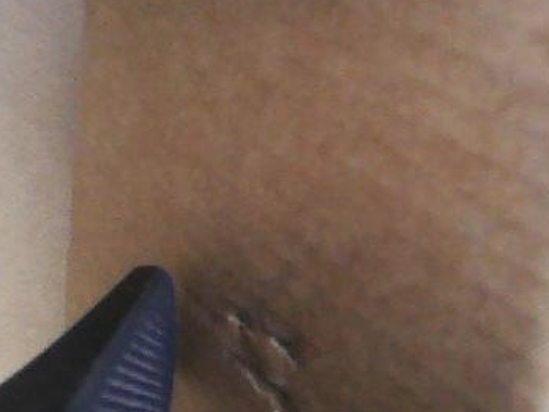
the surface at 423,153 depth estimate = 8 cm
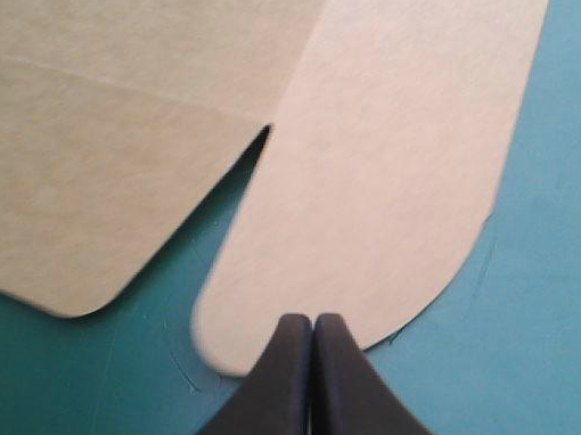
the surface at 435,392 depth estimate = 21 cm
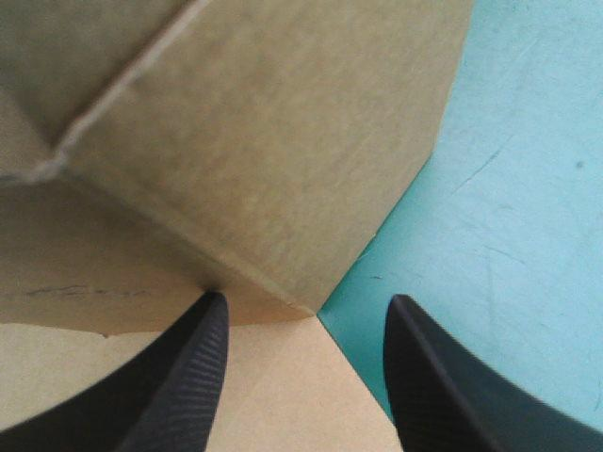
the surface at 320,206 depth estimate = 13 cm
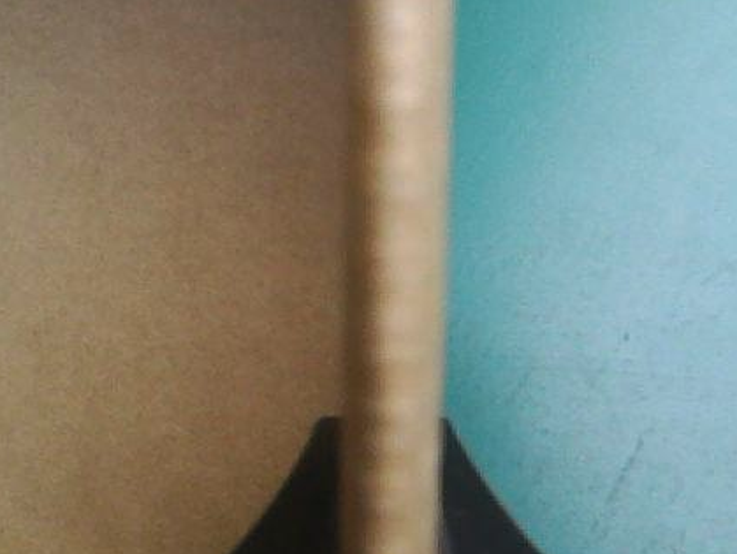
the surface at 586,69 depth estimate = 37 cm
